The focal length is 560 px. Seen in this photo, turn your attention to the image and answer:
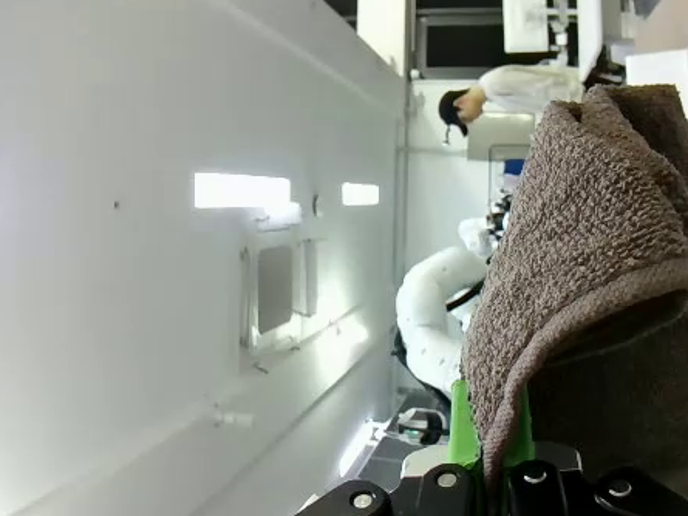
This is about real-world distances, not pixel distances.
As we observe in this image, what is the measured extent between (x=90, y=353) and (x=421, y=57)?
545.2cm

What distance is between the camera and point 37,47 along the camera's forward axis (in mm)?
1711

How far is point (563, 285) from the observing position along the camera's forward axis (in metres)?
0.114

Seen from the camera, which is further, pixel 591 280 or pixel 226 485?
pixel 226 485

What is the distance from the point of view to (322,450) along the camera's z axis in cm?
427.9

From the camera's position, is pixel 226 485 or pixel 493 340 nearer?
pixel 493 340

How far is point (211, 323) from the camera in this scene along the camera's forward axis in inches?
112.79

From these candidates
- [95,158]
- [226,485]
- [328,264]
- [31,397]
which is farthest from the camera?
[328,264]

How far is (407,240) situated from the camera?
6.118 metres

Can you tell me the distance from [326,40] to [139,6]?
2.253 meters

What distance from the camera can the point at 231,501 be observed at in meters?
2.981

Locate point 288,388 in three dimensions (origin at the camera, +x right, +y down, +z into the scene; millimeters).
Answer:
(-381, 881, 3734)

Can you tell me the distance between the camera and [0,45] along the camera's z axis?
155.2 cm

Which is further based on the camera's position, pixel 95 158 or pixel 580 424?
pixel 95 158

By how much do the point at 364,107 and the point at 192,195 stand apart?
9.071ft

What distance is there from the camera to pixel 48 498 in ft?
5.794

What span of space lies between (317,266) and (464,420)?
404.3 centimetres

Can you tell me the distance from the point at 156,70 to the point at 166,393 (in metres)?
1.482

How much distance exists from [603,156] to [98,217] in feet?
7.304

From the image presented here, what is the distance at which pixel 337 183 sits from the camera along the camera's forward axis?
449.5 cm

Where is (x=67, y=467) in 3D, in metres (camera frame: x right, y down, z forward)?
(-1.059, 0.793, 1.874)

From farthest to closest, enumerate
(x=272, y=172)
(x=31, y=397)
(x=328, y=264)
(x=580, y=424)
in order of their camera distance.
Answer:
(x=328, y=264) → (x=272, y=172) → (x=31, y=397) → (x=580, y=424)

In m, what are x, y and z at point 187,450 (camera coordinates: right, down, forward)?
(-0.783, 0.953, 2.630)
